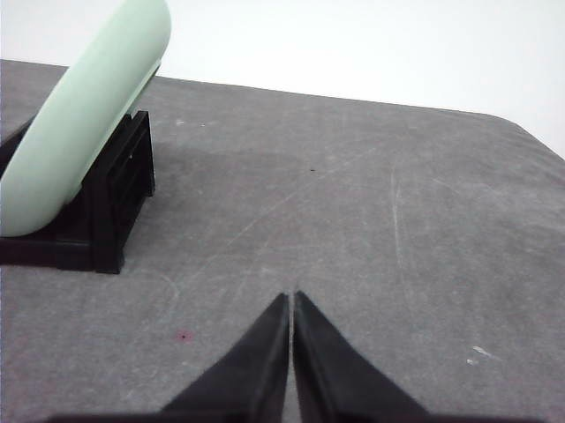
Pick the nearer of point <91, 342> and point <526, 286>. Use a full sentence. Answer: The nearer to the camera, of point <91, 342> and point <526, 286>, is point <91, 342>.
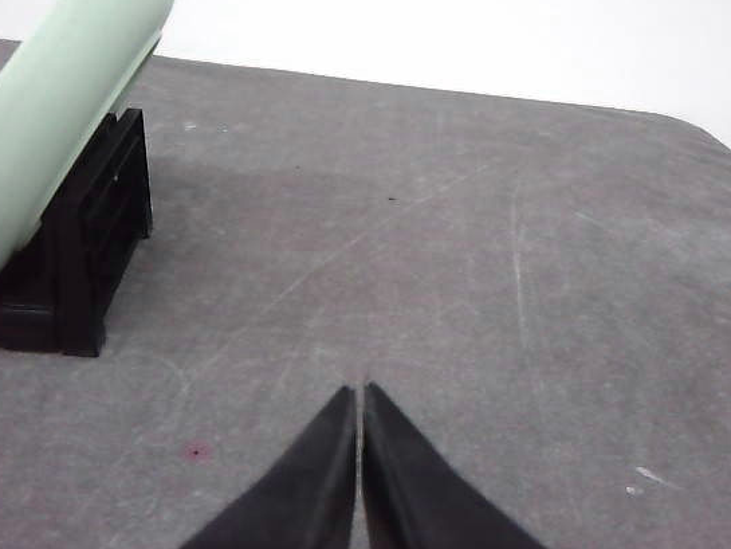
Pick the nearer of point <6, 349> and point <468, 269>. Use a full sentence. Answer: The nearer to the camera, of point <6, 349> and point <468, 269>, is point <6, 349>.
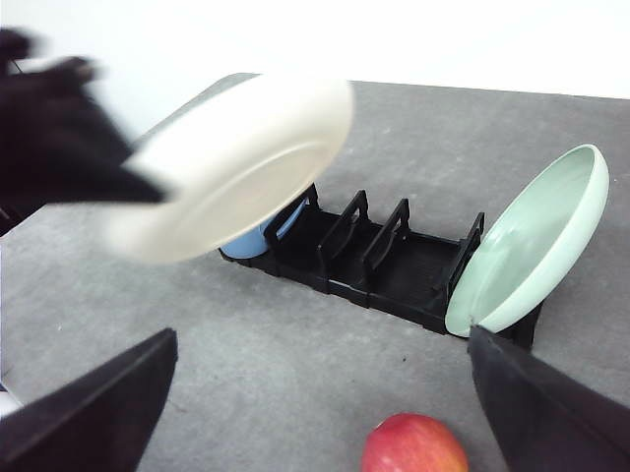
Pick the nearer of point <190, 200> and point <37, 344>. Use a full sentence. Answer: The nearer to the camera, of point <190, 200> and point <37, 344>, is point <190, 200>.
